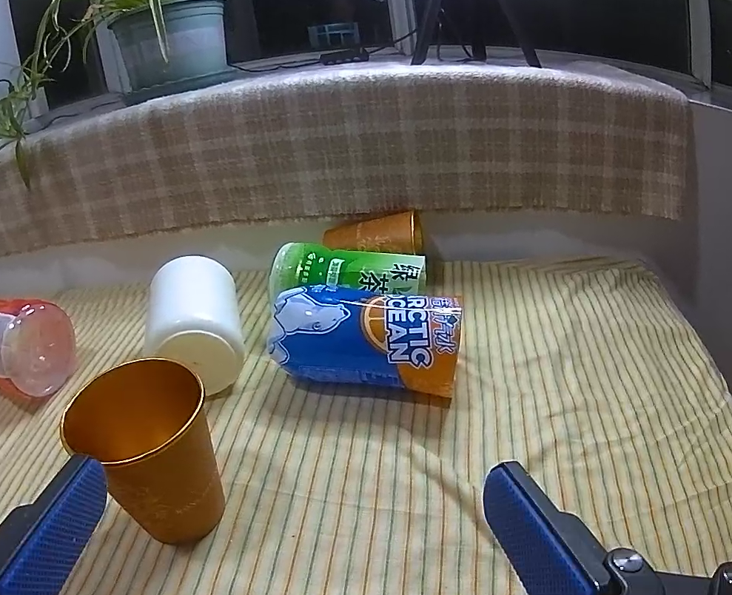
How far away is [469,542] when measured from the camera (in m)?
0.21

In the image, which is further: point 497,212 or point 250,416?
point 497,212

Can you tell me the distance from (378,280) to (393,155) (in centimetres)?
13.0

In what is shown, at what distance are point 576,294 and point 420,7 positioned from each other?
90.6 centimetres

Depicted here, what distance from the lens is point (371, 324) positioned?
0.28m

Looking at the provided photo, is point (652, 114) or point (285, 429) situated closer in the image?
point (285, 429)

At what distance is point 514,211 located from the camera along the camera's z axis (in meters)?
0.42

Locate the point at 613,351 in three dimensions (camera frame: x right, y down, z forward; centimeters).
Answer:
(19.9, 3.9, 32.2)

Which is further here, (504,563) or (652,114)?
(652,114)

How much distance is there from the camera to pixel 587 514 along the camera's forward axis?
0.21 m

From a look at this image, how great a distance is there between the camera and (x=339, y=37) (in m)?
1.03

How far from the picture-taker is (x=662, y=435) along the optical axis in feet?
0.81

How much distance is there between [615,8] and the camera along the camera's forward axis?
919 millimetres

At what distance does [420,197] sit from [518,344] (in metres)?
0.16

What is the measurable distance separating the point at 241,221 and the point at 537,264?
0.30 metres

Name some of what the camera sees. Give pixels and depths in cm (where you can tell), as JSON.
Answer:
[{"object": "cup", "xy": [150, 447]}, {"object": "cloth", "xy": [362, 551], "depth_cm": 20.6}, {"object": "mug", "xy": [196, 323], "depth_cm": 28.1}]

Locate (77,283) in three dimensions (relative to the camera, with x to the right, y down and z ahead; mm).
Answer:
(-347, -22, 473)

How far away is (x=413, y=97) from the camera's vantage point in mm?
370
